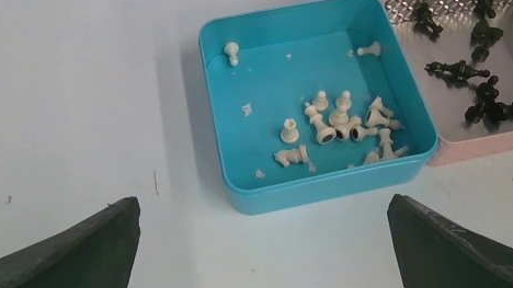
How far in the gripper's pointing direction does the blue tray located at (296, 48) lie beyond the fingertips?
~0.302 m
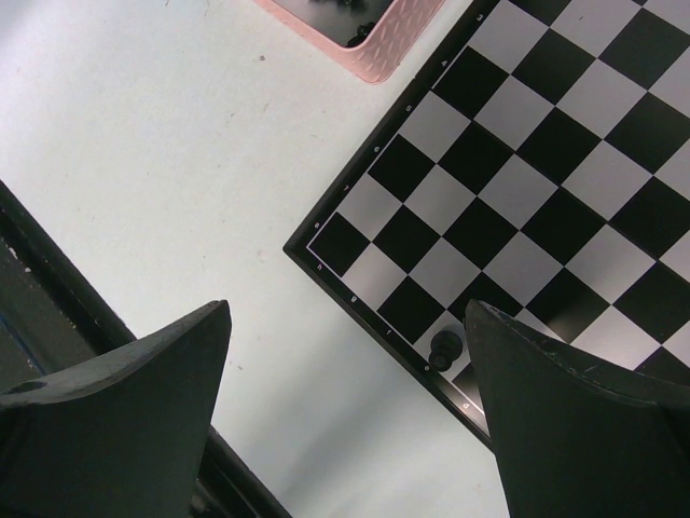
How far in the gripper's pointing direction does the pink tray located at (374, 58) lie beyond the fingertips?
~0.172 m
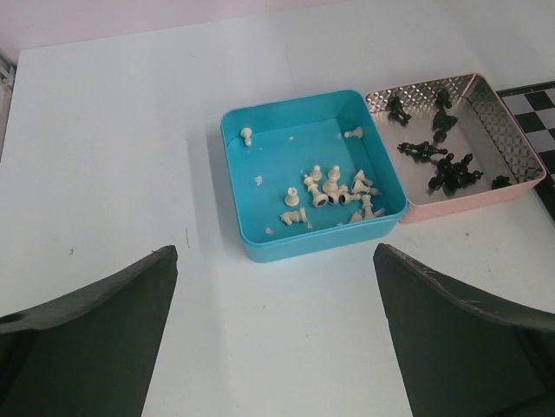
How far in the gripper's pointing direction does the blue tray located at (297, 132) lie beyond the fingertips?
~0.302 m
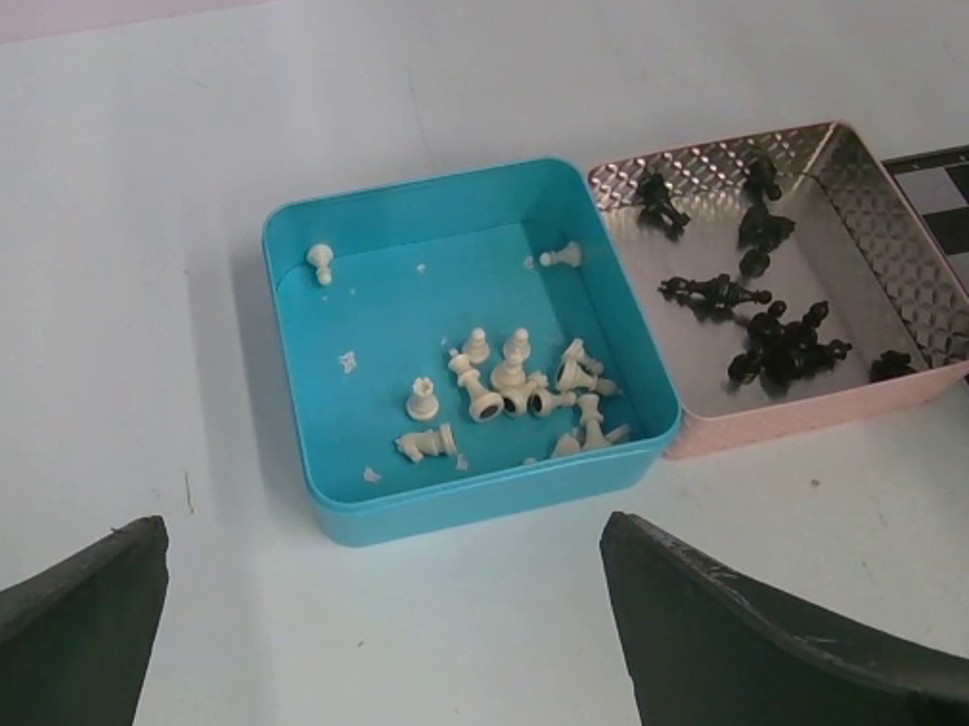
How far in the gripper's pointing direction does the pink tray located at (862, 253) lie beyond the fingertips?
~0.294 m
